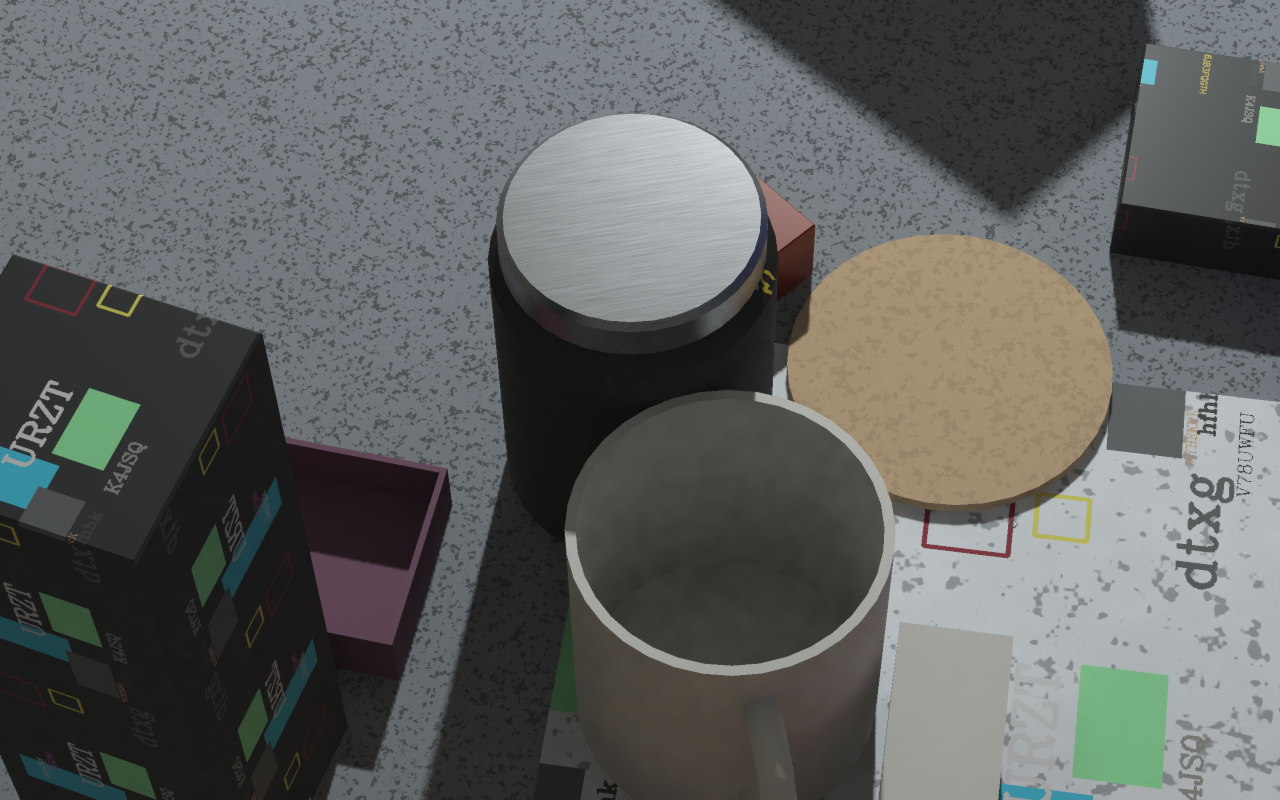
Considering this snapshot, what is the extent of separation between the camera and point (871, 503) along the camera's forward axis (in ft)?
2.70

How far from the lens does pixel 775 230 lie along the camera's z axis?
94.8 centimetres

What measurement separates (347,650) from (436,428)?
0.299 feet

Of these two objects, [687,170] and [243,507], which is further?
[687,170]

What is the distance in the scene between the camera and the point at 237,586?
0.75 m

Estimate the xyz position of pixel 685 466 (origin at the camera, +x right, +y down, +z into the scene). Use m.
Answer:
(0.013, 0.019, 0.857)

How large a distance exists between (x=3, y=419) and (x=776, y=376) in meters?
0.32

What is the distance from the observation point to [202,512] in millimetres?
706

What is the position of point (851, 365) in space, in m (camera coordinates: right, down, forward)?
(0.068, -0.011, 0.947)

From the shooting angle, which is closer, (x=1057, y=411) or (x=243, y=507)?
(x=243, y=507)

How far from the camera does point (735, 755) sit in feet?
2.70

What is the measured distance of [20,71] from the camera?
40.36 inches

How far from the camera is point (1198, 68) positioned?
98.3cm

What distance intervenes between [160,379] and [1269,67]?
444 millimetres

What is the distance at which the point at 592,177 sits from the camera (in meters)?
0.83

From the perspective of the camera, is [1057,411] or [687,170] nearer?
[687,170]

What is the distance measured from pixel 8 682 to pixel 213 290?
23.8cm

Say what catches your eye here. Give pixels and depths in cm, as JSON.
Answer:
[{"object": "jar", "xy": [623, 289], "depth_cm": 81.1}]
